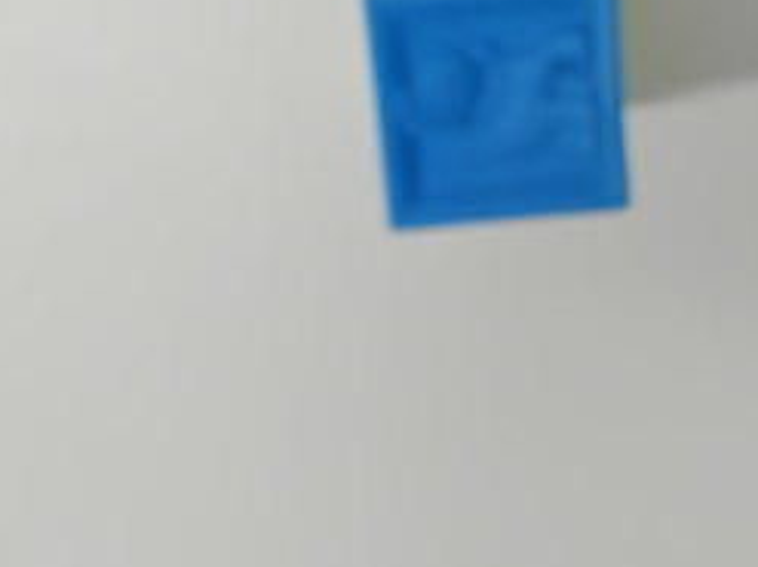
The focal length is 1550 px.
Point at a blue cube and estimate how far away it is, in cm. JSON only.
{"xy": [498, 90], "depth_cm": 33.4}
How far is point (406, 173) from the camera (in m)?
0.337
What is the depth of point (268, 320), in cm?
45.6
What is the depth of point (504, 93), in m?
0.335
